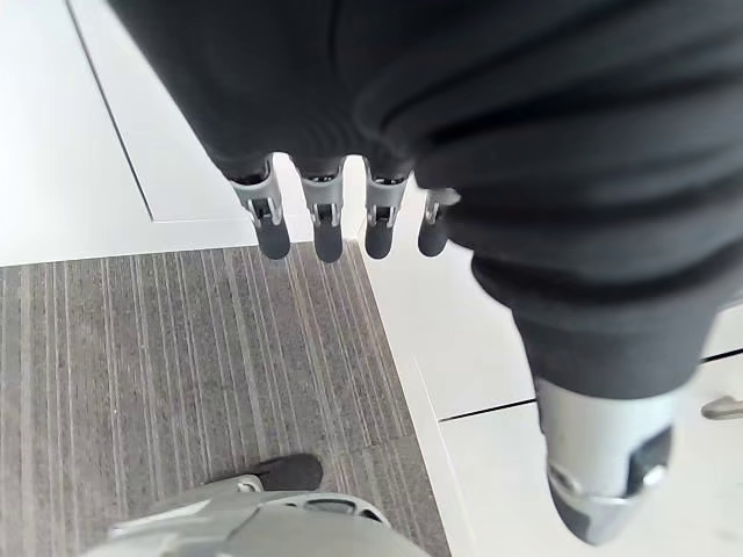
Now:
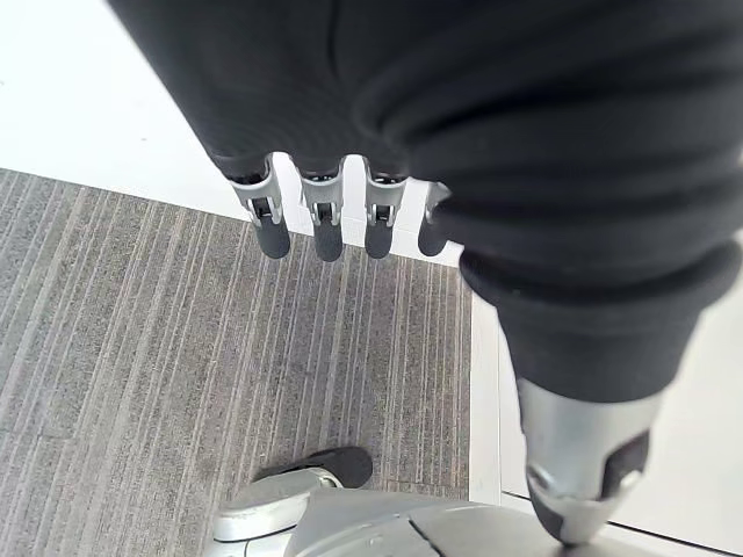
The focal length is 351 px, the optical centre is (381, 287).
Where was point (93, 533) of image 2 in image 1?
out of view
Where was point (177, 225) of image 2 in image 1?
[24, 287]
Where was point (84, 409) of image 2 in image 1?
out of view
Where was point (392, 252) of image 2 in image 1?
hidden
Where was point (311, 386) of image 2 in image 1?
[233, 399]
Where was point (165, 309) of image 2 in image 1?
[40, 378]
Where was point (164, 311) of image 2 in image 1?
[39, 381]
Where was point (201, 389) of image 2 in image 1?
[110, 445]
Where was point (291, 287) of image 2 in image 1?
[179, 309]
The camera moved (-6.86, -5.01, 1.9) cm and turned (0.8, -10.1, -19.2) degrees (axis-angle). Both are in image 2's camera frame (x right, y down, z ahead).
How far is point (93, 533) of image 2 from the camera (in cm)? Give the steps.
Same point in image 1: out of view, so can't triangulate
Depth by eye ≈ 45.4 cm
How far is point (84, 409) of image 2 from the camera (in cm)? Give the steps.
Same point in image 1: out of view, so can't triangulate
Depth by eye ≈ 49.2 cm
